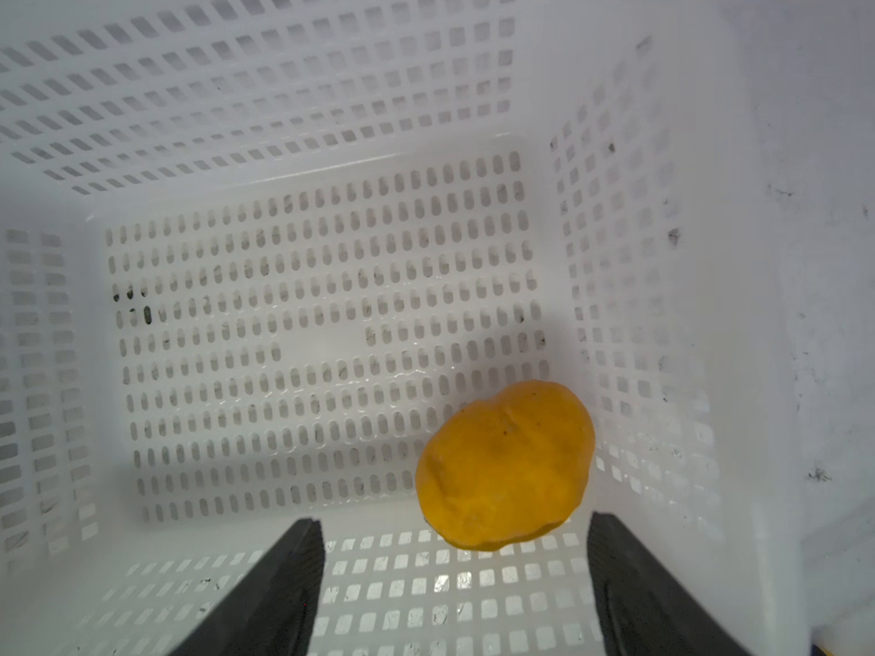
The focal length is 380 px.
With respect to the yellow fruit at 502,466, the fingertips show up on the left side of the frame.
From the camera's view, the basket at 282,215 is located, with respect to the hand, on the left.
